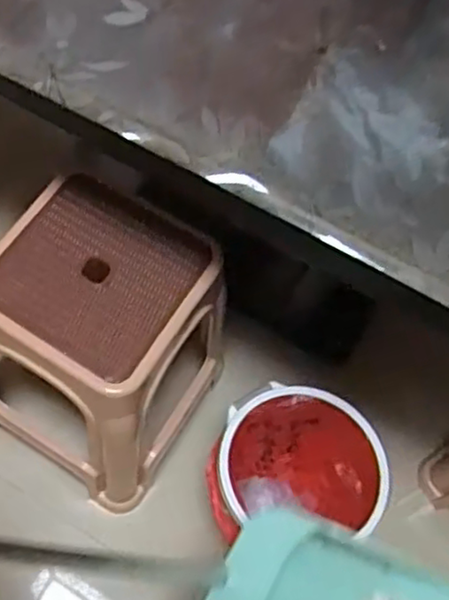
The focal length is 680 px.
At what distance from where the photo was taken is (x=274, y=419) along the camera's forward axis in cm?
110.6

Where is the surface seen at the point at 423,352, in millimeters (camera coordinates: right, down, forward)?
(361, 96, 1299)

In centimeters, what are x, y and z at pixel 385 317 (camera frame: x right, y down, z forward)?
(29.0, 3.2, 128.6)

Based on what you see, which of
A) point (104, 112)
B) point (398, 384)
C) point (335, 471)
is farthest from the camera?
point (398, 384)

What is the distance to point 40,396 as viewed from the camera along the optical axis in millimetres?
1248

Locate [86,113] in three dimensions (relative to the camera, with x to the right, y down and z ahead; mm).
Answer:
(-140, -188, 674)

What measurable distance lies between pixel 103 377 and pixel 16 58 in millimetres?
403

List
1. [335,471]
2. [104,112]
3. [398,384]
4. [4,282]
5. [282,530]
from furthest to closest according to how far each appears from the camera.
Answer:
1. [398,384]
2. [335,471]
3. [4,282]
4. [282,530]
5. [104,112]

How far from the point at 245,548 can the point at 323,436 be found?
0.353 m

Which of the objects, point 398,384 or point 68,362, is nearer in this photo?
point 68,362

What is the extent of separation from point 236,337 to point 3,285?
54.4cm

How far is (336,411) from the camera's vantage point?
111.4 centimetres

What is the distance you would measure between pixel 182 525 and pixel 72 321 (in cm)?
53.4

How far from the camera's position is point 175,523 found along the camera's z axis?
1.249 metres

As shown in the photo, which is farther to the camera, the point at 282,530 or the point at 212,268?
the point at 212,268

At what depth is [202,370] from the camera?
3.997 ft

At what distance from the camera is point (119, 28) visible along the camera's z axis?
0.710 metres

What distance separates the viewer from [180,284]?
0.922m

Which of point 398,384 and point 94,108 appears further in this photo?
point 398,384

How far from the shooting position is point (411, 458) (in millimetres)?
1362

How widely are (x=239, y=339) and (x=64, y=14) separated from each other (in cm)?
76.2

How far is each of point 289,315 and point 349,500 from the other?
35.5cm

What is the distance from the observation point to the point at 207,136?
2.199 feet
